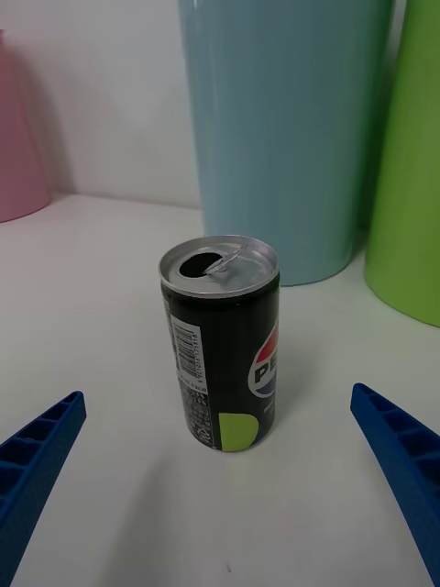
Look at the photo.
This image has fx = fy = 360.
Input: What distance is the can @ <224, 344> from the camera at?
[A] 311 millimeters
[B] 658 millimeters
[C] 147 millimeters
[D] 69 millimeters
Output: C
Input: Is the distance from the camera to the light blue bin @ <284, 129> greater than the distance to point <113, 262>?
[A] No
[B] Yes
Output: A
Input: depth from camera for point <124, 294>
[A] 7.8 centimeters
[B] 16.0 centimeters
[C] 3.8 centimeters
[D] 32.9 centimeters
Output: D
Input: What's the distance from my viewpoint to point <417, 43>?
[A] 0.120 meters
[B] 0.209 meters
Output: B
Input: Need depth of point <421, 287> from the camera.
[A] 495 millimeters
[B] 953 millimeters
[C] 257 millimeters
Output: C
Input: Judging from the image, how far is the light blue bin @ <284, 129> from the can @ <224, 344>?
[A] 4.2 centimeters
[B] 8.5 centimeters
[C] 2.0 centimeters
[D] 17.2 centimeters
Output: D
